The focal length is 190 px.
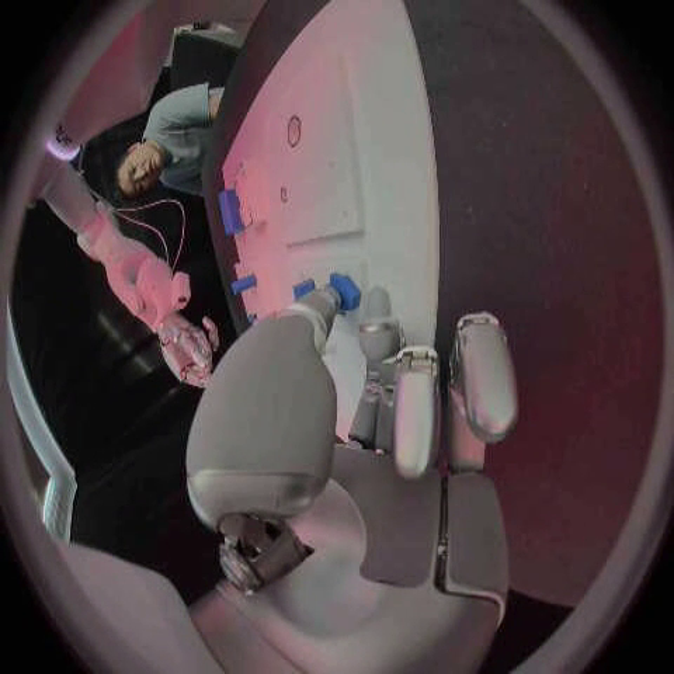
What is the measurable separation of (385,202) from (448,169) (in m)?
0.042

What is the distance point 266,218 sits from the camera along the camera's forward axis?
20.2 cm

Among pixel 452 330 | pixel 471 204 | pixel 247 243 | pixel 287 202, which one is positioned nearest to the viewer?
pixel 471 204

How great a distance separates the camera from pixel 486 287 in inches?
3.34

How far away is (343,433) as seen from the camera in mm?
258

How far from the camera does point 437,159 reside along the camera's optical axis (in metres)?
0.076

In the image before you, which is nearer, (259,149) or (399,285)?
(399,285)

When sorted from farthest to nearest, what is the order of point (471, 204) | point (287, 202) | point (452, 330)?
1. point (287, 202)
2. point (452, 330)
3. point (471, 204)

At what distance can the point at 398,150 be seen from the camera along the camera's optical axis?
86mm

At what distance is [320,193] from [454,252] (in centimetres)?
10.0

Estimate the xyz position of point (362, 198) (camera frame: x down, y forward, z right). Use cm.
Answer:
(-7.4, 11.4, 1.5)

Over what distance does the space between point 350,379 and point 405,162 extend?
0.166m

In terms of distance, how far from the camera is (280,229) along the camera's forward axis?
189 mm

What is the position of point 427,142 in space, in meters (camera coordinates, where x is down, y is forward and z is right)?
(-0.083, 0.075, 0.046)

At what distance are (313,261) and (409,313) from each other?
0.098m

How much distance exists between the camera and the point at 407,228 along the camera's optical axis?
0.102 metres

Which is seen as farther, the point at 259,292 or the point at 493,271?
the point at 259,292

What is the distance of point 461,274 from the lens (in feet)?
0.302

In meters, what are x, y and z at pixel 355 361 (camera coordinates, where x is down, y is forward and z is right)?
(0.019, 0.184, 0.015)

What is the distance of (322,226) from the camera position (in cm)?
14.0

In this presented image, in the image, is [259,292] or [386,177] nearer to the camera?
[386,177]

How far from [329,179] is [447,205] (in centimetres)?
8.1
